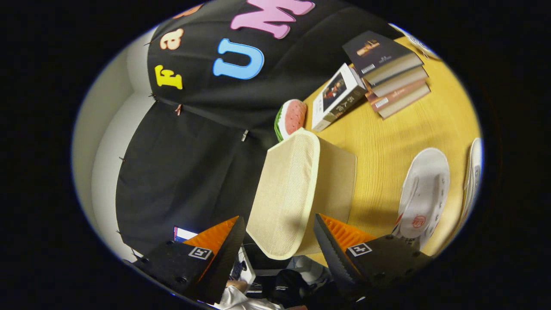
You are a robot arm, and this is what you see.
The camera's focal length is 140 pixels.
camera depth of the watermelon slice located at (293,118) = 61.1 centimeters
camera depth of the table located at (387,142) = 24.3 centimeters
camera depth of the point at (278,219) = 21.9 centimeters
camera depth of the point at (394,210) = 17.8 centimeters
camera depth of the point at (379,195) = 22.5 centimeters
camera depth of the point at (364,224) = 22.9 centimeters
